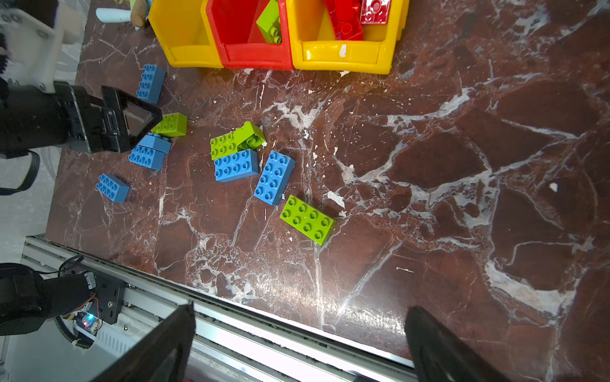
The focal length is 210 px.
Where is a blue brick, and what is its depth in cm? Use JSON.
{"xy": [280, 163], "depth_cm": 28.1}
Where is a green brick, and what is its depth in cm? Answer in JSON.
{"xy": [299, 214], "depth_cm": 26.7}
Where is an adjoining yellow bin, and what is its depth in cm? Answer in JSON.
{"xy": [318, 53], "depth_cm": 25.8}
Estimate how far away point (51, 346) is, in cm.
45.9
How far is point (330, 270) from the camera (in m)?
0.264
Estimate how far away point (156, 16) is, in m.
0.331
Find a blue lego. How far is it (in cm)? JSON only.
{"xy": [111, 186], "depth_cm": 40.9}
